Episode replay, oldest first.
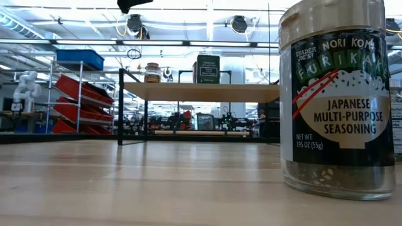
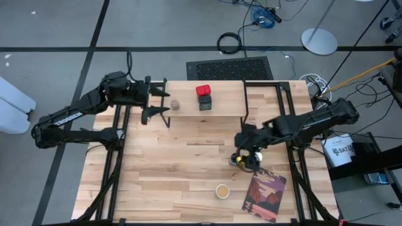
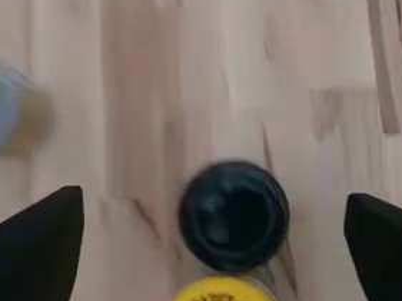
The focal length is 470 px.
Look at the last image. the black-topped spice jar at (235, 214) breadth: 4 centimetres
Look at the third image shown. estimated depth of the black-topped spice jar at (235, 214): 18 centimetres
